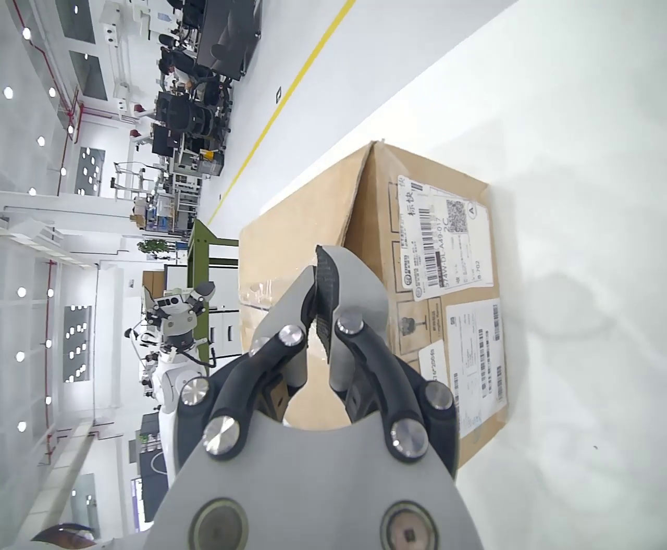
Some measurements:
Q1. Estimate the real-world distance between the point at 266,188 and the point at 237,129.
a. 50.6cm
b. 158.8cm
c. 89.7cm
A1. b

Q2. farther from camera: the point at 542,361 than the point at 266,188?
a. No
b. Yes
A2. a

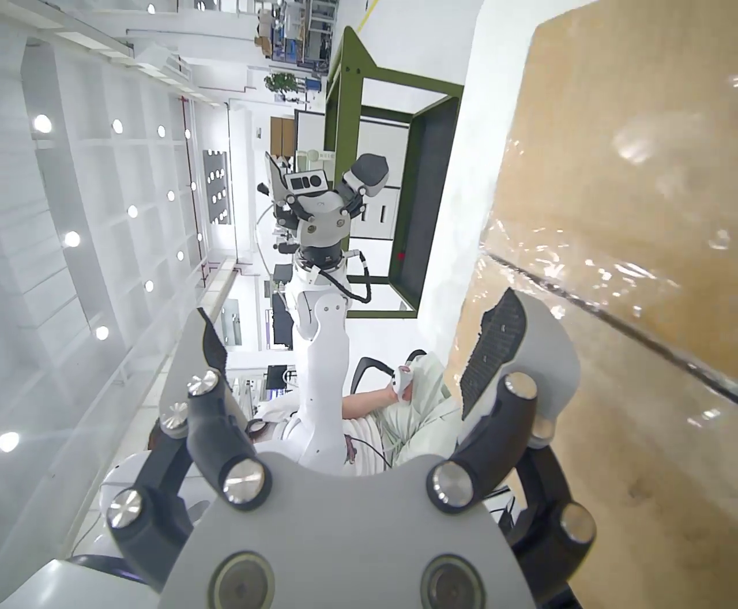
Q3. Estimate the real-world distance between the point at 104,239 and the point at 131,19.
a. 814.6cm
b. 319.3cm
c. 199.9cm
d. 510.0cm
A3. b

Q4. farther from camera: the point at 635,255 than the point at 131,19?
a. No
b. Yes
A4. a

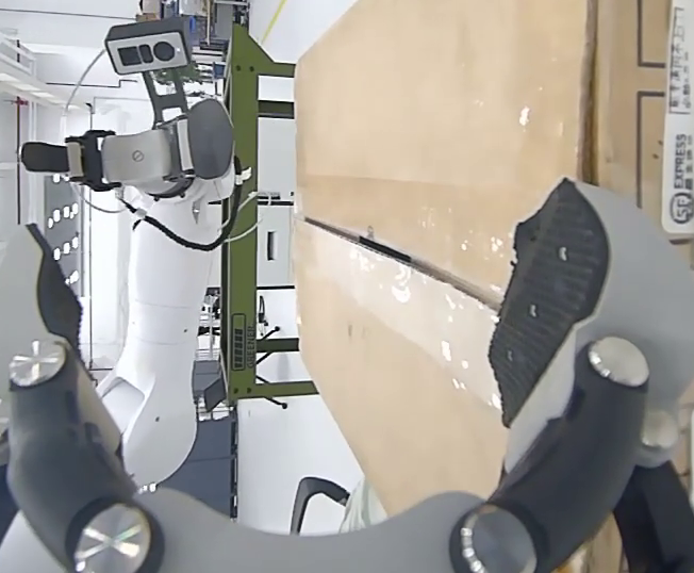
Q5. Estimate the real-world distance between the point at 672,35 and the point at 336,242.
a. 20.2cm
b. 34.5cm
A5. a

Q6. farther from camera: the point at 198,210 than the point at 610,135?
a. Yes
b. No
A6. a

